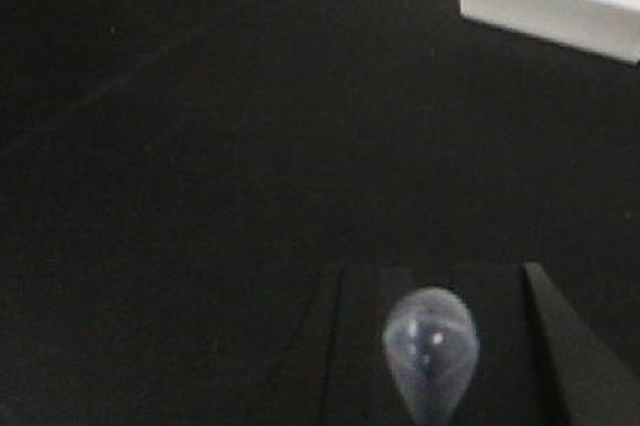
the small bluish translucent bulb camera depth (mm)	94
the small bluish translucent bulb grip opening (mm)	11
